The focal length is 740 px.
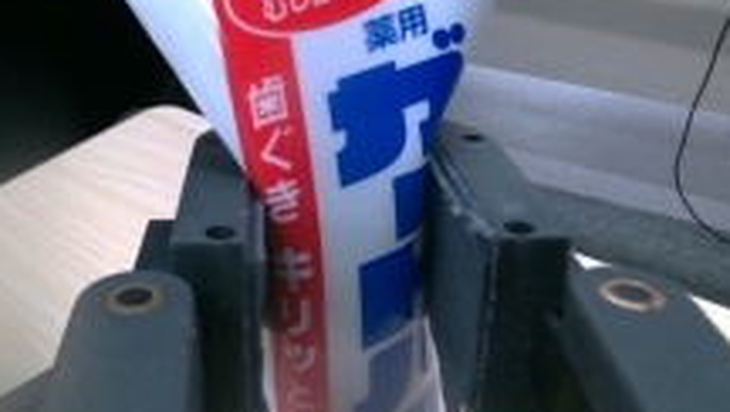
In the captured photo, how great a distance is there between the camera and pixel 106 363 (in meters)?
0.060

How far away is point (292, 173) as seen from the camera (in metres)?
0.085

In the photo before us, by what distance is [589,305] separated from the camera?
0.073 m

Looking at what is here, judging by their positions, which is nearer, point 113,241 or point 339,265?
point 339,265

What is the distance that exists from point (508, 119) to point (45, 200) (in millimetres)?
1325

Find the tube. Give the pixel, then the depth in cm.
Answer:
(353,173), 8.6 cm

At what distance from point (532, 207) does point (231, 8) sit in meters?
0.039

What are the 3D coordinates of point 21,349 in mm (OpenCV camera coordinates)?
(-198, 83, 409)

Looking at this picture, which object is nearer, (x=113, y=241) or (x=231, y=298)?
(x=231, y=298)

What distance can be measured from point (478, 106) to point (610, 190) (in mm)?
344

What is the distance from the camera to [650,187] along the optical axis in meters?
1.590

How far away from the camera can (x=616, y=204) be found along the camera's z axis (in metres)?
1.638

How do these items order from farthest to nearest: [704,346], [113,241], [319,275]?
[113,241], [319,275], [704,346]

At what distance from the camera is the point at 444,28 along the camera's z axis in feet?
0.276

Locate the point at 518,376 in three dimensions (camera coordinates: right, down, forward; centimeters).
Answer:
(1.6, 1.8, 8.5)

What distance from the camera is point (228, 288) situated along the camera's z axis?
0.250ft

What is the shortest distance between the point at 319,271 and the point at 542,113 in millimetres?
1624

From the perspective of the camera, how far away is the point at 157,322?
0.066 meters
